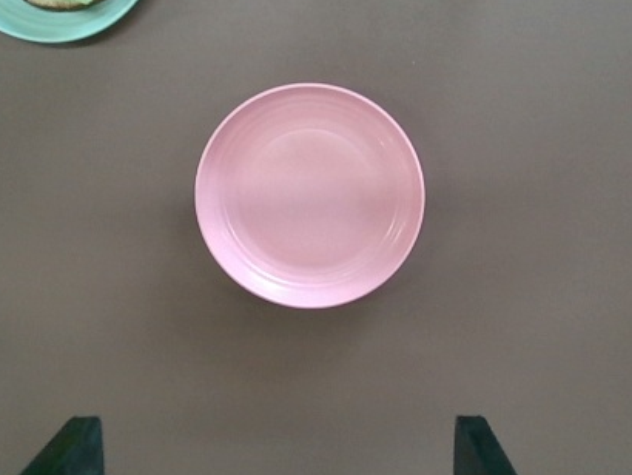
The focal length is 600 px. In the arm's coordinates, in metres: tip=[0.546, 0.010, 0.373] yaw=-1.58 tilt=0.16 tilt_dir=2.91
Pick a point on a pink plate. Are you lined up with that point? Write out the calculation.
Pink plate: at (310, 195)
Going straight down, the gripper lands at: (320, 172)
Offset right in the image ≈ -0.009 m
Offset up in the image ≈ -0.019 m
Image right, in the arm's axes = (cos(yaw), sin(yaw)) = (cos(-1.58), sin(-1.58)) = (-0.009, -1.000)
Image up, in the arm's axes = (-sin(yaw), cos(yaw)) = (1.000, -0.009)
Move = offset right × image right + offset up × image up = -0.009 × (-0.009, -1.000) + (-0.019) × (1.000, -0.009) = (-0.019, 0.009) m
Goal = tip + move = (0.546, 0.010) + (-0.019, 0.009) = (0.527, 0.019) m
Distance to move = √((-0.019)² + 0.009²) = 0.021 m
Lined up (within 0.02 m)? 0.021 ≥ 0.02, so no
